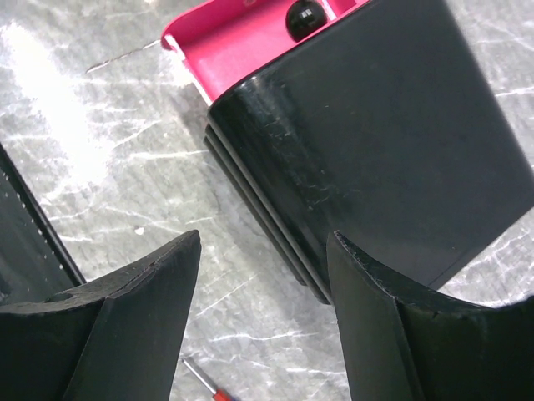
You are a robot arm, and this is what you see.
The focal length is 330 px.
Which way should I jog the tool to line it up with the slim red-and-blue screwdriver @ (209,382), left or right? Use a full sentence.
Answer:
To line up with the slim red-and-blue screwdriver @ (209,382), the gripper must shift left.
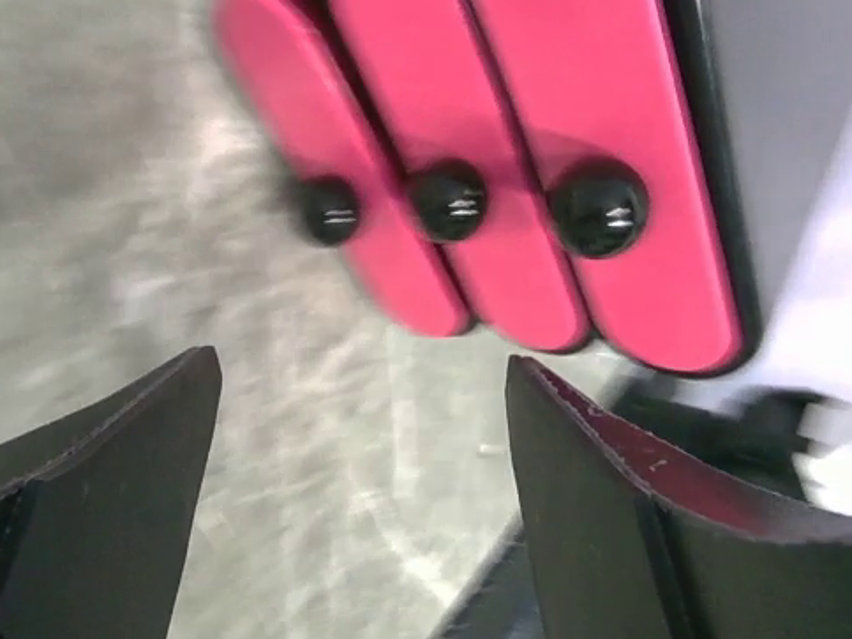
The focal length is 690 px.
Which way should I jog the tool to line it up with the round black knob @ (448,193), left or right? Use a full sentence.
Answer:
To line up with the round black knob @ (448,193), the gripper must shift right.
